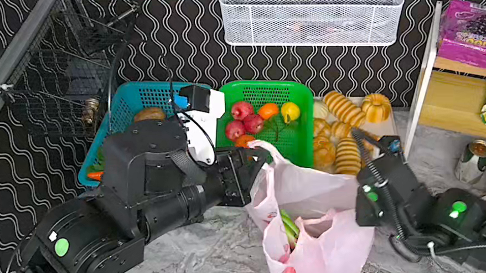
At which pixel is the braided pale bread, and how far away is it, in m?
(322, 129), 1.131 m
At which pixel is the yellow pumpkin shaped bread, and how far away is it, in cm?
(376, 108), 117.9 cm
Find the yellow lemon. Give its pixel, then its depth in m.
(289, 111), 1.159 m
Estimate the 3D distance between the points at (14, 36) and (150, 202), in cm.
63.5
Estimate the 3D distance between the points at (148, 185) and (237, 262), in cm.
58.6
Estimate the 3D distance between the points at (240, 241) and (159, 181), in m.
0.604
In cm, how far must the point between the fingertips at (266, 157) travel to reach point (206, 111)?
11.9
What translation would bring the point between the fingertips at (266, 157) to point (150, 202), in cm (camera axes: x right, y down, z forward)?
-10.0, 4.2, -17.0
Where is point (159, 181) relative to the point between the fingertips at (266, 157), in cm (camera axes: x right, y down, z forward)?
-8.6, 2.0, -18.6
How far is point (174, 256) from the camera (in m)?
0.941
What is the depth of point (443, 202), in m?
0.523
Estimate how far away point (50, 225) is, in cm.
37.1
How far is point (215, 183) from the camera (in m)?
0.472
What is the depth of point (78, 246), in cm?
35.7
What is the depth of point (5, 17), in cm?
77.7
